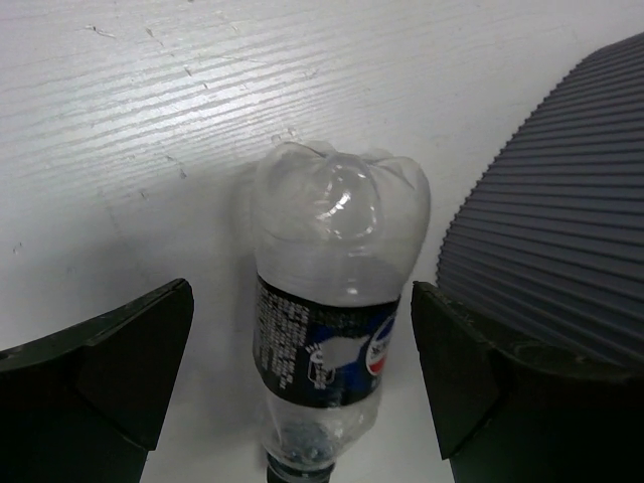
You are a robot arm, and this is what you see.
The spot at column 212, row 347 or the spot at column 123, row 123: which one is nearer the camera? Tell me briefly.
The spot at column 123, row 123 is nearer.
Checking: how far is the spot at column 246, row 193 from my camera right now? [centimetres] Tell me briefly.
That's 16.9 cm.
Between the spot at column 502, row 246 and the spot at column 336, row 295, which is nearer the lens? Tell me briefly.
The spot at column 336, row 295, by the look of it.
The spot at column 613, row 62 to the spot at column 212, row 347, how far? [centimetres] Tell me briefly.
Somewhere around 22.1 cm.
